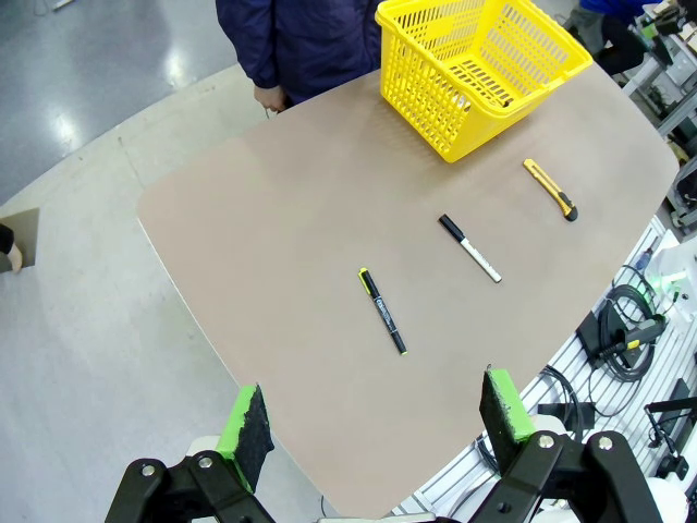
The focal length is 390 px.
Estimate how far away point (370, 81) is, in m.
0.685
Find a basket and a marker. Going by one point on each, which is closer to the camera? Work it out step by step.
Basket: pixel (479, 68), depth: about 74.1 cm
Marker: pixel (468, 247), depth: about 59.4 cm
Comparison: 59.4 < 74.1
Closer: marker
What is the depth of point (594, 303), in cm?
60.4
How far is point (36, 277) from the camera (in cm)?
129.3
